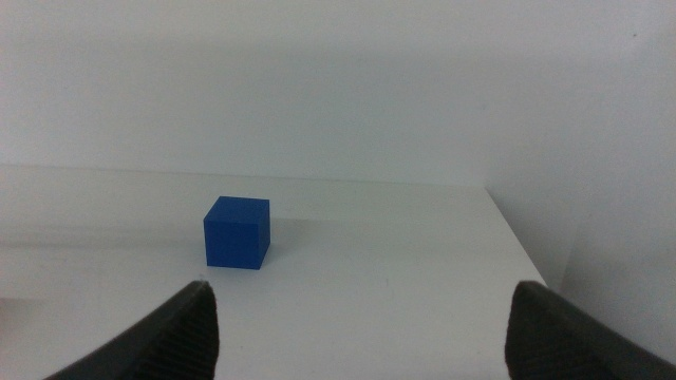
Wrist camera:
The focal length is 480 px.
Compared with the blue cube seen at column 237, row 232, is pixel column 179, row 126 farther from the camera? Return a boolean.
true

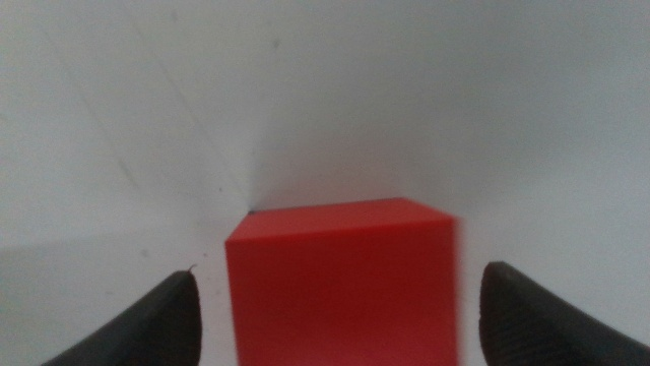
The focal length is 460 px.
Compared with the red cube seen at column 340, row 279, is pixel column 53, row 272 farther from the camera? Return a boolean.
true

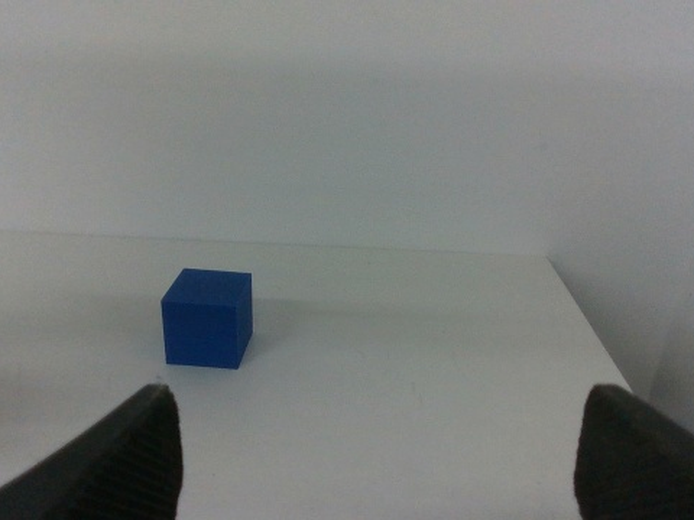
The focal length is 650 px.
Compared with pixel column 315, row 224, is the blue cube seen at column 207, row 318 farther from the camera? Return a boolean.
false

